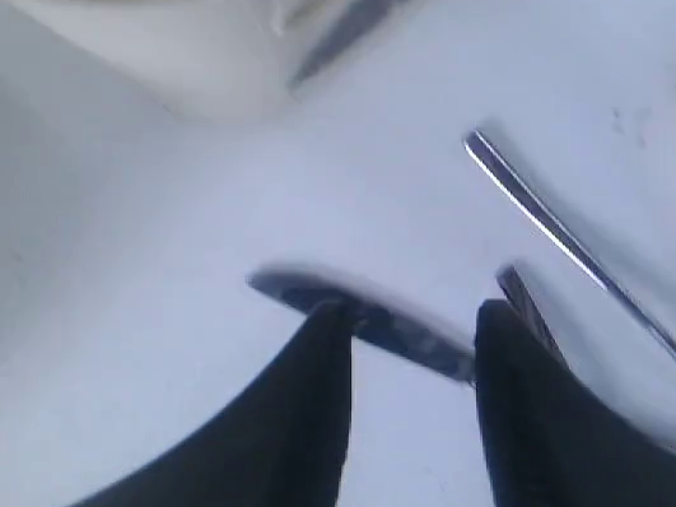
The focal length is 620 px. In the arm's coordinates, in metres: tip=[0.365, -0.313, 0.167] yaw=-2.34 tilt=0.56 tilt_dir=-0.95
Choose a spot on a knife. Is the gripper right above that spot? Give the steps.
Knife: at (395, 330)
Where the gripper would land: (369, 321)
Offset right in the image: about 0.011 m
Offset up in the image: about -0.004 m
Image right, in the arm's axes = (cos(yaw), sin(yaw)) = (cos(-2.34), sin(-2.34)) = (-0.696, -0.718)
Image up, in the arm's axes = (-sin(yaw), cos(yaw)) = (0.718, -0.696)
Move = offset right * image right + offset up * image up = 0.011 * (-0.696, -0.718) + (-0.004) * (0.718, -0.696) = (-0.011, -0.005) m
Goal = tip + move = (0.365, -0.313) + (-0.011, -0.005) = (0.354, -0.318) m
Distance to move = sqrt((-0.011)^2 + (-0.005)^2) = 0.012 m
Lined up (within 0.02 m)? 0.012 < 0.02, so yes
